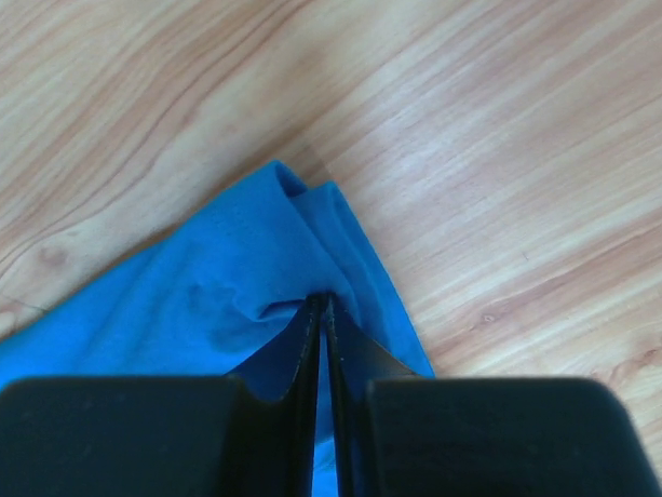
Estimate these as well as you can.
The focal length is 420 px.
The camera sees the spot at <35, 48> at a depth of 11.8 cm.
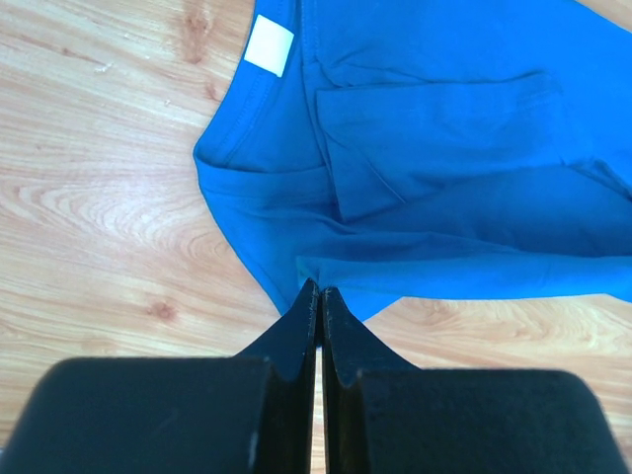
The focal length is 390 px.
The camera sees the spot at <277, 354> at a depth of 8.0 cm.
